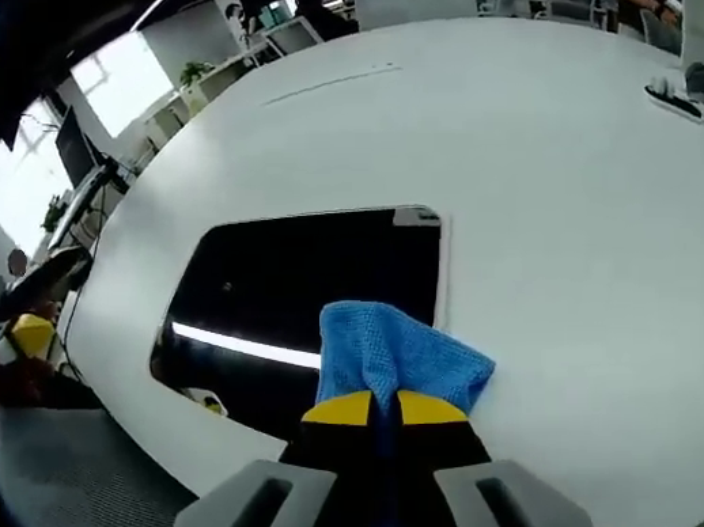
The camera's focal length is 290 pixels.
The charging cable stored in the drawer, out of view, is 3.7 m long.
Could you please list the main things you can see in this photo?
Gripper, cloth, dark glossy panel, table, windows, plants

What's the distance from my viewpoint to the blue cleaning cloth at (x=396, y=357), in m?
I'd say 0.117 m.

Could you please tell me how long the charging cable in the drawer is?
3.7 m

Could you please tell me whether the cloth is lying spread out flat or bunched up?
The cloth is bunched up where the gripper pinches it.

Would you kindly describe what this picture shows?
A gripper with yellow-tipped jaws holds a blue cloth against a flat, shiny black panel on a white table in an office-like room.

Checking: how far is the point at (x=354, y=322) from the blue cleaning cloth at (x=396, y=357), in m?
Around 0.027 m.

